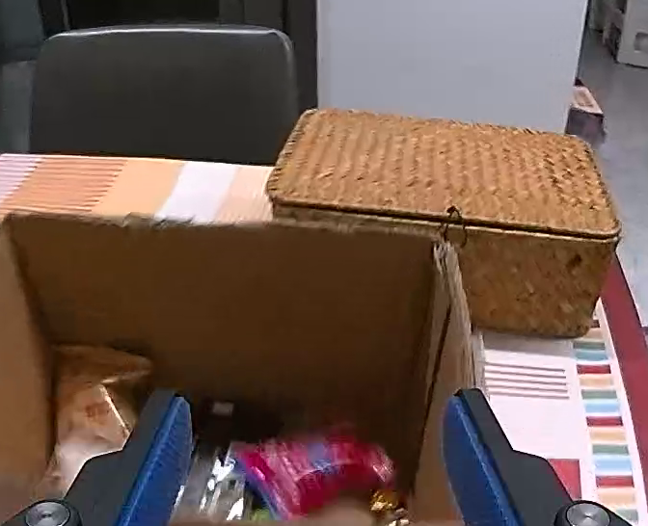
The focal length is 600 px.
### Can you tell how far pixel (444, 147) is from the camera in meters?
~0.464 meters

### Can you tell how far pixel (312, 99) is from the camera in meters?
~1.381 meters

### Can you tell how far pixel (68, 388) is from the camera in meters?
~0.329 meters

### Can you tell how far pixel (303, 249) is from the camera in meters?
~0.282 meters

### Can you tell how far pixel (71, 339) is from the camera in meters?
~0.339 meters

